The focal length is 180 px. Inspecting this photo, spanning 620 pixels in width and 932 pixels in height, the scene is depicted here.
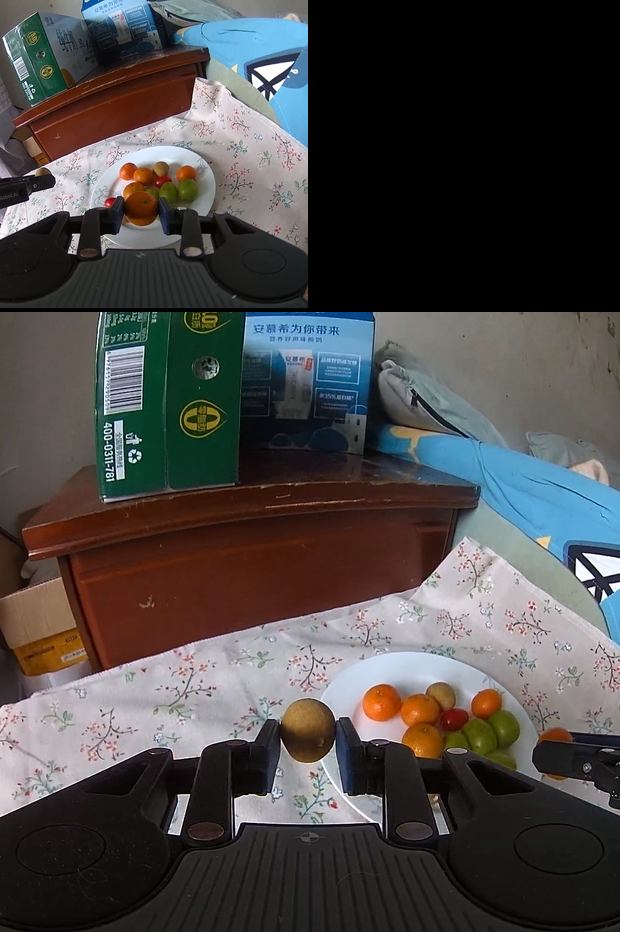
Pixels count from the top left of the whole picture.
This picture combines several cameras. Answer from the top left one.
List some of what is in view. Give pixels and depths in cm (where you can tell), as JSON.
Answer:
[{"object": "brown fruit", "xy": [42, 171]}, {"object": "plate", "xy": [203, 166], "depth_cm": 28.4}]

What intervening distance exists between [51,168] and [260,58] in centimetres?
50.8

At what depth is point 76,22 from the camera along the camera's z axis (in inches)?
15.53

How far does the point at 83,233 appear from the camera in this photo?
0.218ft

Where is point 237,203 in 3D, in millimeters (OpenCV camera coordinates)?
(120, 69, 222)

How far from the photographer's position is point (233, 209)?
0.714ft

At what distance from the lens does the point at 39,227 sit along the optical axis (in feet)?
0.22

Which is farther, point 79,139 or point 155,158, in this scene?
point 79,139

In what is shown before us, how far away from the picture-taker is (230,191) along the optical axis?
0.25 m

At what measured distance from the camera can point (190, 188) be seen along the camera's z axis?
238 millimetres

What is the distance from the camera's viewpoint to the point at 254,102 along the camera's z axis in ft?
0.79

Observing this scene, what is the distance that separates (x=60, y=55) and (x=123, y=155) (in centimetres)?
26.9

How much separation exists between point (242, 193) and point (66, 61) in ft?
1.42

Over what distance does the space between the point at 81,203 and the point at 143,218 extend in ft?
0.72

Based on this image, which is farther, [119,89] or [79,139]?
[79,139]

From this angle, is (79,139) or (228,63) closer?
(228,63)

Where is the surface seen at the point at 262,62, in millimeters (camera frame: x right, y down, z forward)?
(150, -123, 184)

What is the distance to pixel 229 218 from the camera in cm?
8.1
